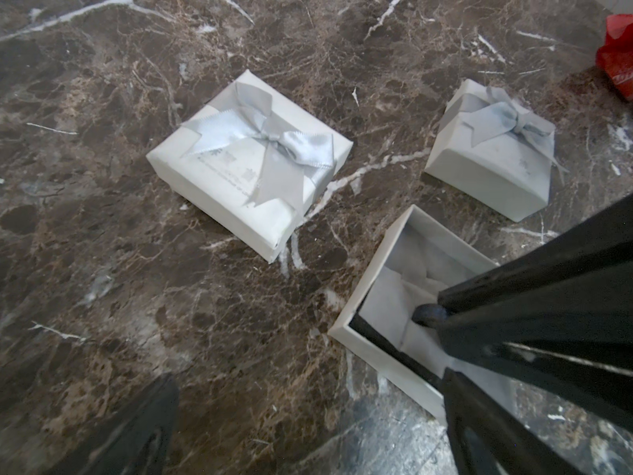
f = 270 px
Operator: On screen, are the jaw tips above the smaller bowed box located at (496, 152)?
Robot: no
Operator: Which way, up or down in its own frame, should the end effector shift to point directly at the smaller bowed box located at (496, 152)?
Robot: up
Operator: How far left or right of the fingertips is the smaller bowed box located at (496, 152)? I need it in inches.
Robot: 4.9 right
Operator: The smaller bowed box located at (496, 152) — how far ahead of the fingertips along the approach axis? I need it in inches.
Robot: 4.7
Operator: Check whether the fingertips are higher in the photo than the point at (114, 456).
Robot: yes
